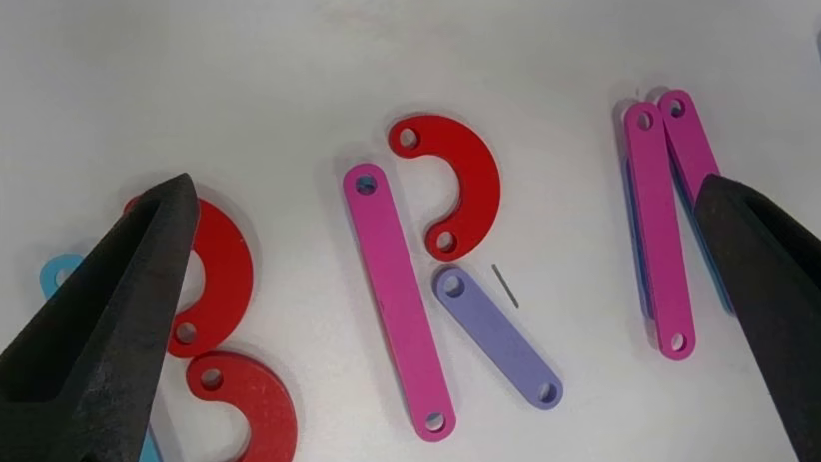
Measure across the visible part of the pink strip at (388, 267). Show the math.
Physical size ≈ 13.2 cm
Edge pixels: (358, 165), (439, 439)
Apparent size = √((439 − 358)² + (439 − 165)²) = 286 px
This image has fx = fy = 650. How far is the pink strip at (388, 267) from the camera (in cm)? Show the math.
Depth = focal length × physical size / apparent size = 650 × 13.2 / 286 = 30.0 cm
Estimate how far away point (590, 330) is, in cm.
32.5
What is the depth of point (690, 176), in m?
0.324
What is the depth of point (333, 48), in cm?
29.1
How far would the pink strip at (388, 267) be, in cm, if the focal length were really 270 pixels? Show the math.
Depth = focal length × physical size / apparent size = 270 × 13.2 / 286 = 12.5 cm
